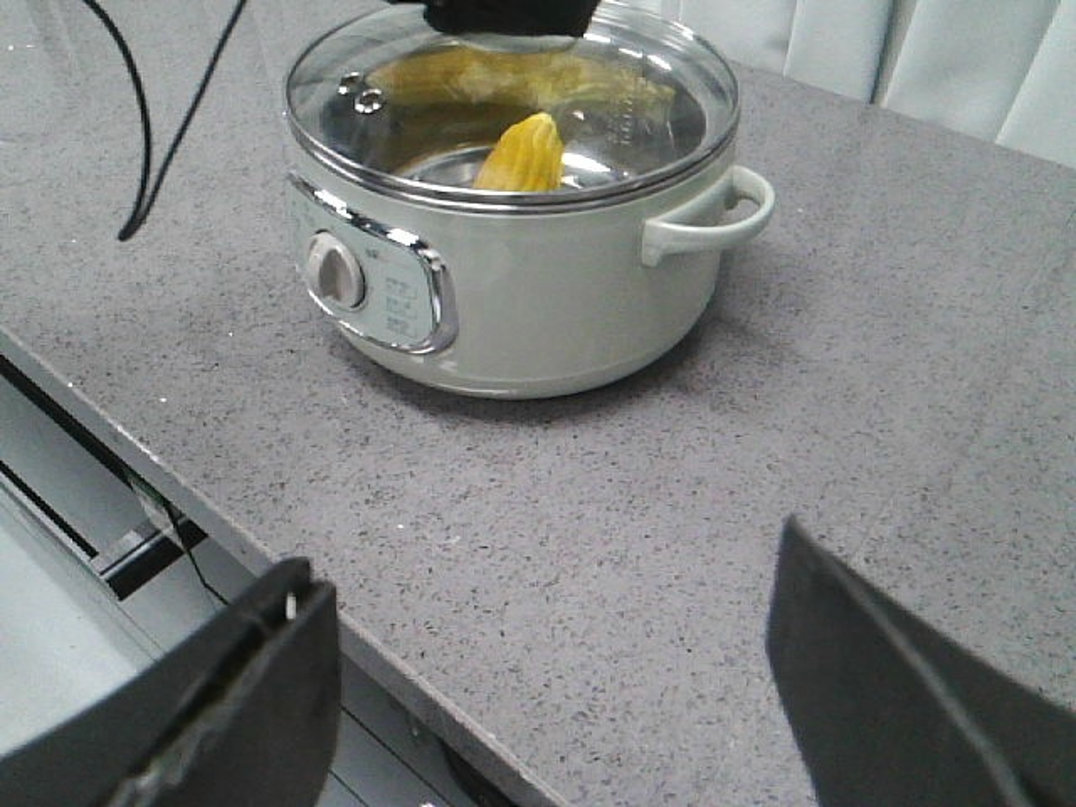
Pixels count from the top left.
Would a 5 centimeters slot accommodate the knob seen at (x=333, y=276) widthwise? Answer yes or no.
Yes.
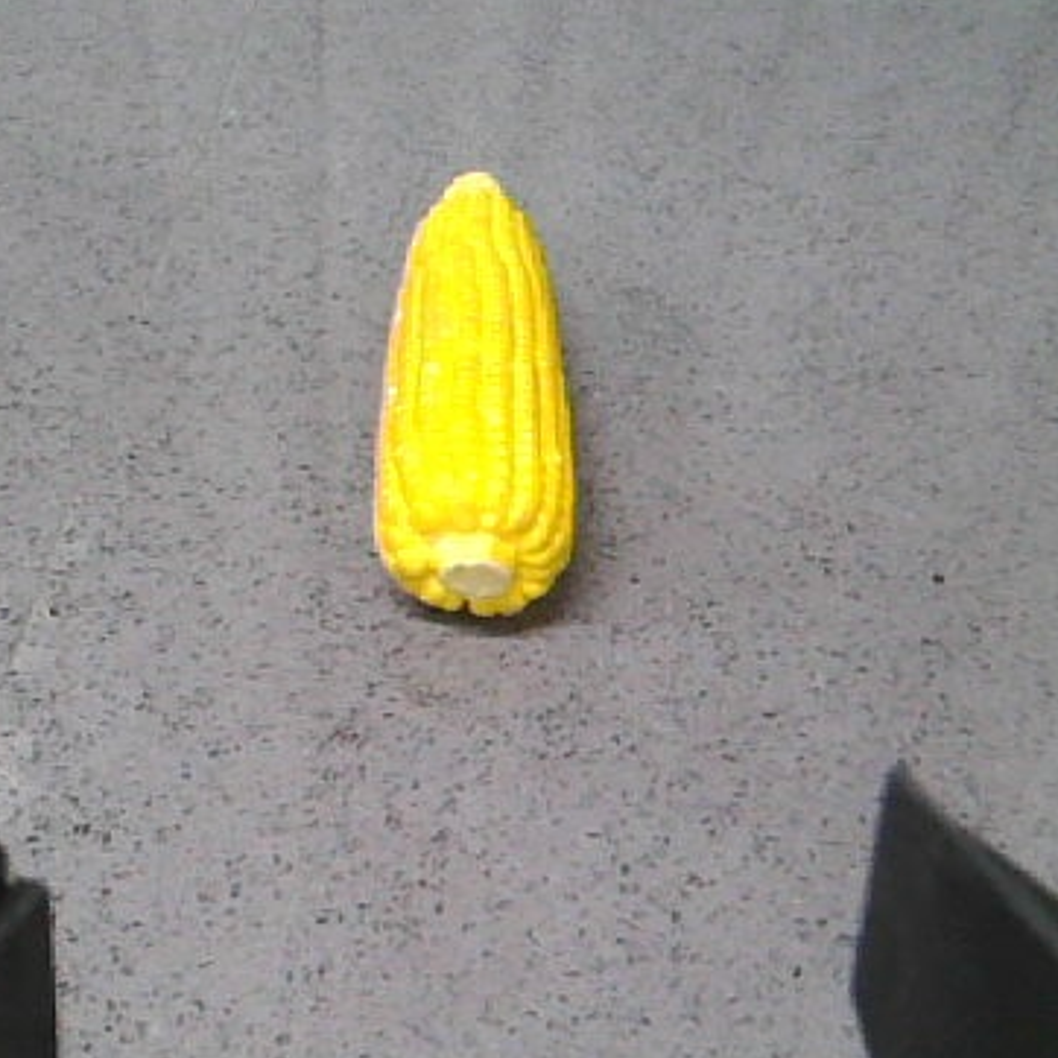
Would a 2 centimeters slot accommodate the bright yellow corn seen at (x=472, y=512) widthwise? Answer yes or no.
No.
